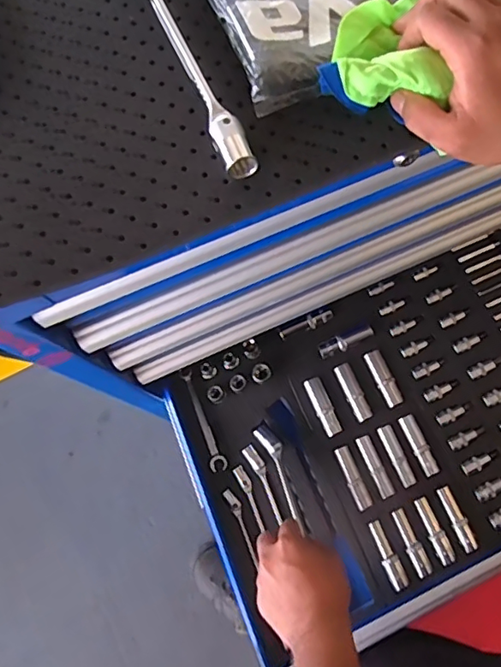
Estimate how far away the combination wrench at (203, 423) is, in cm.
69.9
